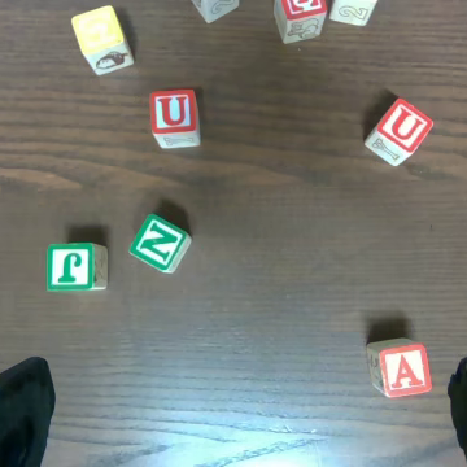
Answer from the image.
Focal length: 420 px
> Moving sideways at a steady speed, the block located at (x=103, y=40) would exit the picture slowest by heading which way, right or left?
right
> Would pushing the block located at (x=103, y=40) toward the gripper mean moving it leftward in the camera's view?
no
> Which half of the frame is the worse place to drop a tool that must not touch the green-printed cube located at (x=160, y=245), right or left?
left
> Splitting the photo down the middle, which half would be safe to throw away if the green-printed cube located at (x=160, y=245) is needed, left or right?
right
